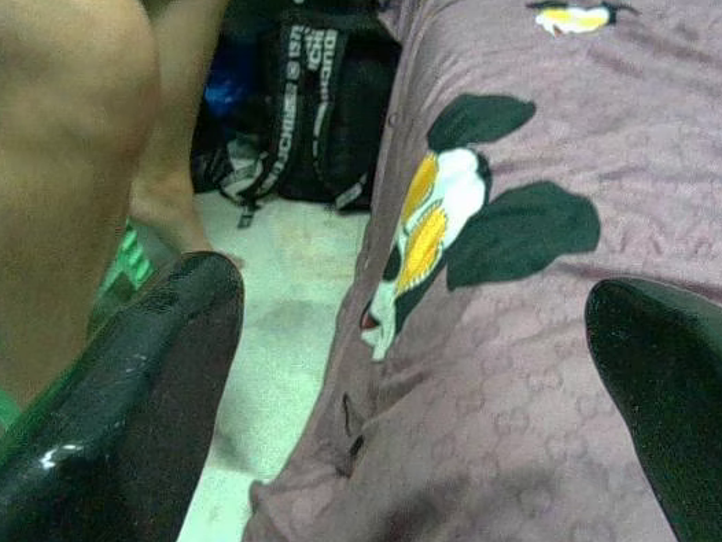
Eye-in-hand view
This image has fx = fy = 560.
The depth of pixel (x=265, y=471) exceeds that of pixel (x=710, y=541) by 0.643 m.
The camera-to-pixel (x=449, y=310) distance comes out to 0.330 m.
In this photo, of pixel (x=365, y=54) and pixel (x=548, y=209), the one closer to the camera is pixel (x=548, y=209).
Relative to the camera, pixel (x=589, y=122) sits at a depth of 0.431 m.
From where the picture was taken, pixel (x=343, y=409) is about 0.546 m away.
